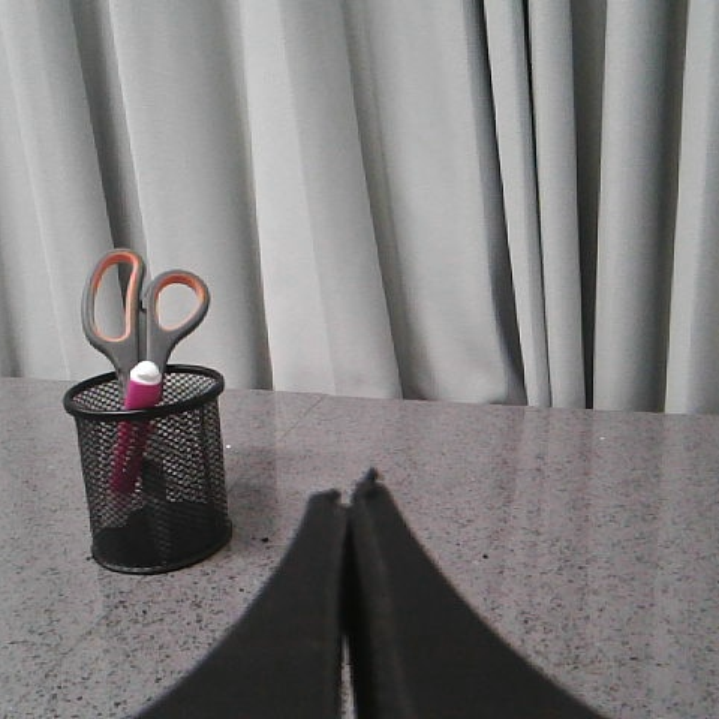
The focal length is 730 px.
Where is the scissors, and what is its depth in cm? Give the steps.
Pixel: (144, 337)
Endpoints: (90, 277), (175, 344)
Size in pixels = sqrt((175 - 90)^2 + (344 - 277)^2) = 108 px
Actual size: about 7.0 cm
Depth = focal length * actual size / size in pixels = 730 * 7.0 / 108 = 47.3 cm
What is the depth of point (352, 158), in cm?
65.6
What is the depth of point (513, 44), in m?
0.597
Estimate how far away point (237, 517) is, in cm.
47.3
